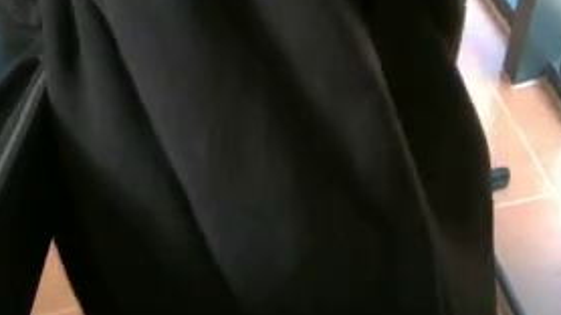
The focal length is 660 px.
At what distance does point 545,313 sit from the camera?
4.204 ft

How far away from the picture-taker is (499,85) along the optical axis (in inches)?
64.21

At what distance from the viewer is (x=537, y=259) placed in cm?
134.9

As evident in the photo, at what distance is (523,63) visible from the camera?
1553 millimetres

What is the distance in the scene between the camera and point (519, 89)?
63.77 inches

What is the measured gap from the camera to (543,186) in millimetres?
1447
